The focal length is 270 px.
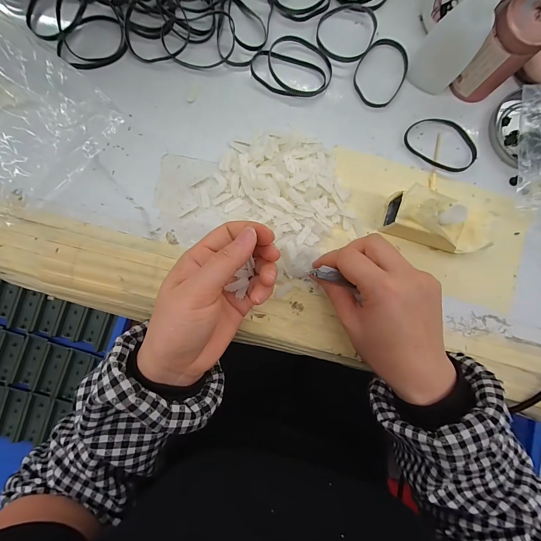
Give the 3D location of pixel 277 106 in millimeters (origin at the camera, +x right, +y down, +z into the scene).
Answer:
(7, -160, 270)

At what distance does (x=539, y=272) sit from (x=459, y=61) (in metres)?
0.21

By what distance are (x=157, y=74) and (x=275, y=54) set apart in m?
0.12

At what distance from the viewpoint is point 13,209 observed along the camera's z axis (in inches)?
9.63

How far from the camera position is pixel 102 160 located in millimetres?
259

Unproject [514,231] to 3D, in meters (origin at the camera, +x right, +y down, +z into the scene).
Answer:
(0.235, -0.038, 0.269)

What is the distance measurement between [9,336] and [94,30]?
1.782ft

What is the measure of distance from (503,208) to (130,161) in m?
0.36

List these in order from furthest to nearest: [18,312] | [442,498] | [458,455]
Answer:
1. [18,312]
2. [442,498]
3. [458,455]

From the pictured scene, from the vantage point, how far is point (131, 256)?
0.24m

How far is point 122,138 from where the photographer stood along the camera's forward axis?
0.26m

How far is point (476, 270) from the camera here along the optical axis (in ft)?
0.88

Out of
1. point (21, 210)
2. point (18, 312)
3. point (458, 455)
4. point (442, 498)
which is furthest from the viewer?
point (18, 312)

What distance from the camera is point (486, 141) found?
0.28 metres

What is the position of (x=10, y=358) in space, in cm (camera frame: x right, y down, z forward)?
(-50.1, 16.9, 50.2)

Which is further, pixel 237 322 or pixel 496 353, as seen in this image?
pixel 496 353

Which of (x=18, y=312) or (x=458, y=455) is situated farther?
(x=18, y=312)

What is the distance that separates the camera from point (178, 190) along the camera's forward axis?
0.26m

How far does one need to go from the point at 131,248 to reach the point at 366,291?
207mm

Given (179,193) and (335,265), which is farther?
(179,193)

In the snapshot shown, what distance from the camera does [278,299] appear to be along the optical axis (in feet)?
0.84

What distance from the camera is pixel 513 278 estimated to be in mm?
269

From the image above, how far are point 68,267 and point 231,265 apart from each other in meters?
0.17
